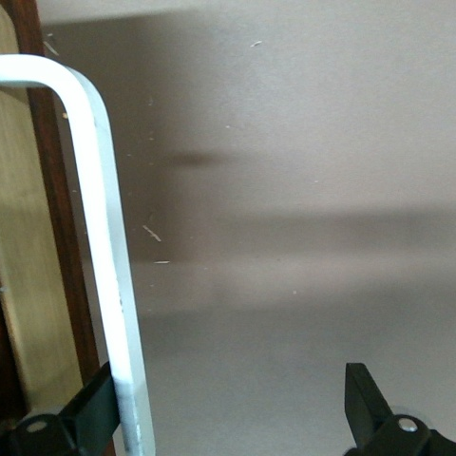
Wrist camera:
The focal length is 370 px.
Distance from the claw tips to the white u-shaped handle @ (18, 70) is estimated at 0.14 metres.
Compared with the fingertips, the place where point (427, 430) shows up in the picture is lower.
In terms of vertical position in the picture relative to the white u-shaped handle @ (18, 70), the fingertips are further down.
